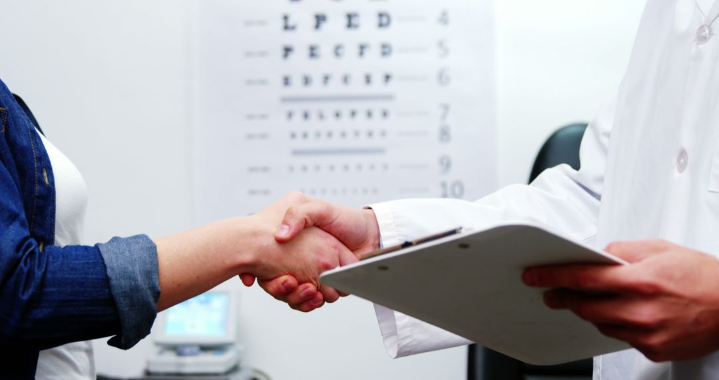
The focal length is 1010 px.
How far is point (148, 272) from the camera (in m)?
0.966
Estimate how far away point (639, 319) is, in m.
0.798
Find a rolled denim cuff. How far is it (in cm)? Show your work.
Location: (133, 285)
Opposite edges: (130, 237), (134, 344)
Size in the image = √((134 − 130)² + (344 − 237)²) = 107 px
True size ≈ 10.0 cm
Distance = focal length × true size ÷ size in the image = 1010 × 10.0 ÷ 107 = 94.4 cm
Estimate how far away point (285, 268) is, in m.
1.177
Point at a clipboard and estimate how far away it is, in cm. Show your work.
Location: (484, 290)
Opposite edges: (324, 273), (628, 346)
Size in the image = √((628 − 324)² + (346 − 273)²) = 313 px
True size ≈ 26.3 cm
Distance = focal length × true size ÷ size in the image = 1010 × 26.3 ÷ 313 = 84.9 cm
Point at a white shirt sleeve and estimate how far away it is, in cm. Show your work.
Location: (505, 205)
Opposite edges: (376, 306), (613, 118)
Size in the image = √((613 − 376)² + (306 − 118)²) = 303 px
True size ≈ 34.4 cm
Distance = focal length × true size ÷ size in the image = 1010 × 34.4 ÷ 303 = 114.7 cm
